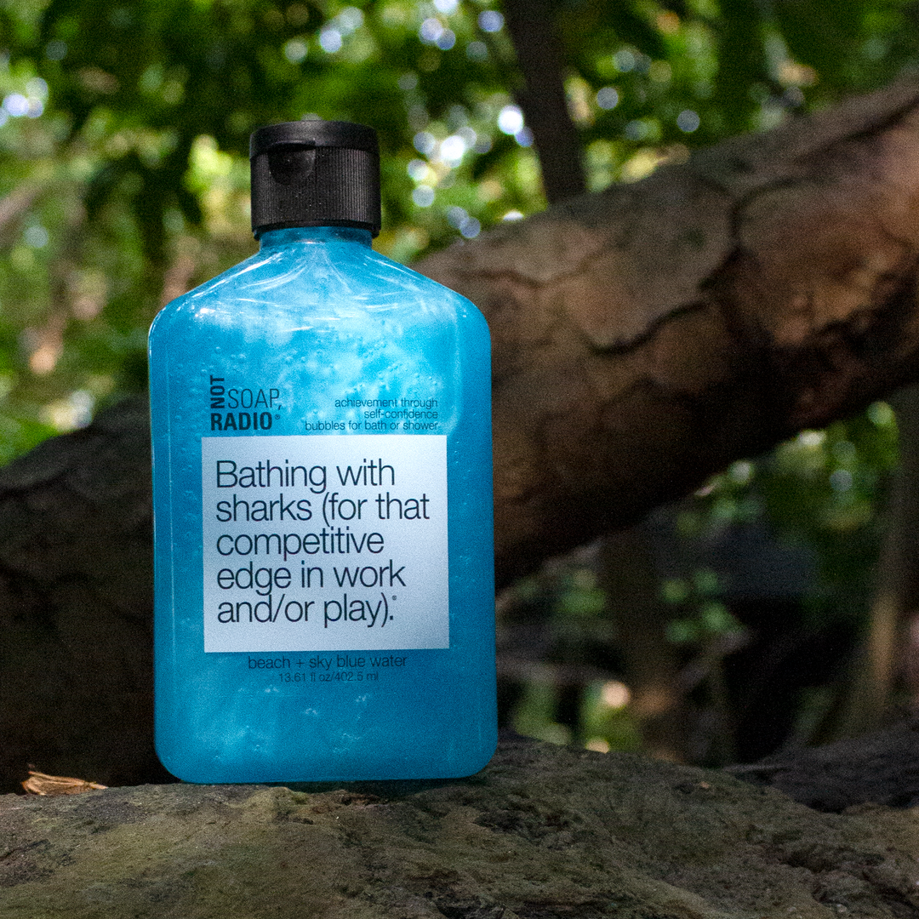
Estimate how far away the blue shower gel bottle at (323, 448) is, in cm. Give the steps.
Endpoints: (315, 119), (328, 781)
True span ≈ 16.3 cm
Span in the image = √((328 - 315)² + (781 - 119)²) = 662 px
Focal length ≈ 2610 px
Distance from the camera = focal length × true span / span in the image = 2610 × 16.3 / 662 = 64.3 cm
